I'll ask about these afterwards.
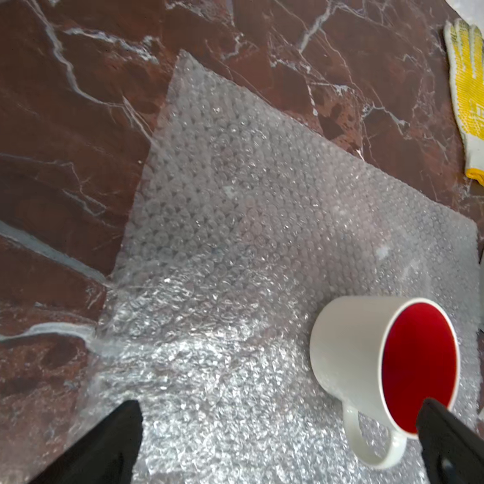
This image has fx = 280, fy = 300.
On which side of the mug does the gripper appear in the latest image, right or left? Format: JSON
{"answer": "left"}

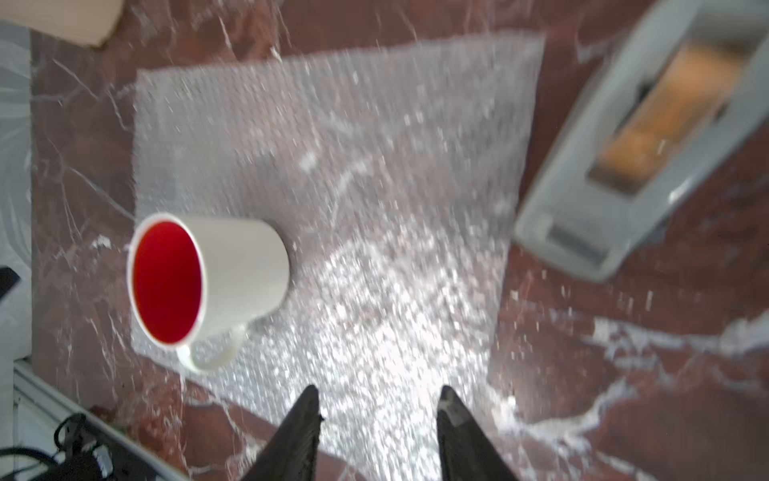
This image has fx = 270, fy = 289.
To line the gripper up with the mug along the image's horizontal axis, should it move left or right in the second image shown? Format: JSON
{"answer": "left"}

